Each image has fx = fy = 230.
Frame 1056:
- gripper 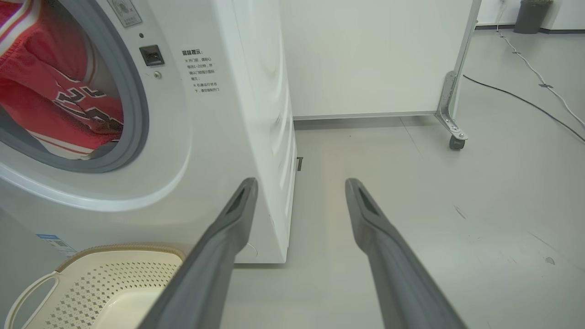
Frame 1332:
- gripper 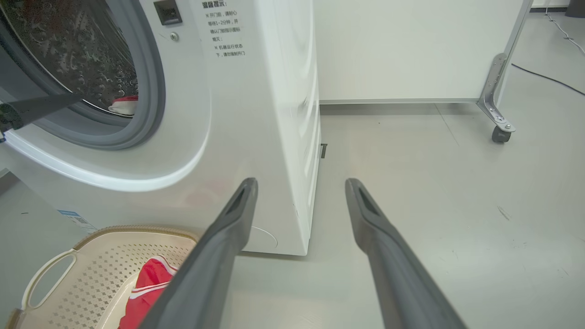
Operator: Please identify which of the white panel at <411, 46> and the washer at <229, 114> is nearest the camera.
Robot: washer
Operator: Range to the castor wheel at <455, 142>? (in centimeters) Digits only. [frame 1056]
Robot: 78.6
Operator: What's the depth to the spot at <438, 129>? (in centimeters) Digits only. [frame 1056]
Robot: 92.3
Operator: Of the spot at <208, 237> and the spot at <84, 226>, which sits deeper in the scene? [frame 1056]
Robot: spot at <84, 226>
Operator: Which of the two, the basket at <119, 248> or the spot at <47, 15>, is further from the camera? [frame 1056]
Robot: basket at <119, 248>
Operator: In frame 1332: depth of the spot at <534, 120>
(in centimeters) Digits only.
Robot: 77.0
